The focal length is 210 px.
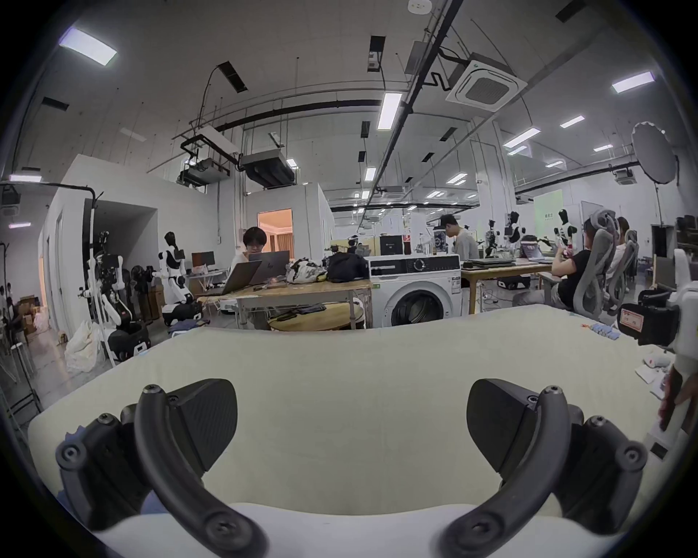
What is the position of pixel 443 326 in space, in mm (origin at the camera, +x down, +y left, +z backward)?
(203, -404, -819)

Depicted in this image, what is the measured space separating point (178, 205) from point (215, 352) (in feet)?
16.837

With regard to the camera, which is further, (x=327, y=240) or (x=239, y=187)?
(x=327, y=240)

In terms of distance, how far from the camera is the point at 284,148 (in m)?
6.258

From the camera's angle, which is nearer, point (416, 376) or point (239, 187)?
point (416, 376)

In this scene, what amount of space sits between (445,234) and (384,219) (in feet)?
23.975

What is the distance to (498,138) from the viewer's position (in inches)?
181.80

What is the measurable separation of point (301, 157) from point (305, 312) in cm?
780.2

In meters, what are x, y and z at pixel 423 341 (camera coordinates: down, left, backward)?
(0.226, -0.271, -0.707)

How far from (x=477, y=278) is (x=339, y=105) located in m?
3.677

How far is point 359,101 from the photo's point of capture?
276.4 centimetres

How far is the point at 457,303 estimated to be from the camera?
121.2 cm

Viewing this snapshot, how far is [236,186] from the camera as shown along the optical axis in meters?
5.095

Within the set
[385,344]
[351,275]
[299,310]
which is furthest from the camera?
[299,310]

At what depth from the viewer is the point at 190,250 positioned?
411.7 centimetres

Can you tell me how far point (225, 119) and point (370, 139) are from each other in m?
5.067

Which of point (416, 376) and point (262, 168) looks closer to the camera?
point (416, 376)

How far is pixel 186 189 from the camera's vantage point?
3.918m

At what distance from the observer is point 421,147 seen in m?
7.102

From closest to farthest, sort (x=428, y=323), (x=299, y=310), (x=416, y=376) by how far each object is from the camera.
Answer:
(x=416, y=376) < (x=428, y=323) < (x=299, y=310)

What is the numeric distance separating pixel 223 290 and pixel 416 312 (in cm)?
117.1

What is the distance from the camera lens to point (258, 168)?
4.380m

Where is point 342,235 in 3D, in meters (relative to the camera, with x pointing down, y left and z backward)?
(-1.781, 0.291, -8.291)
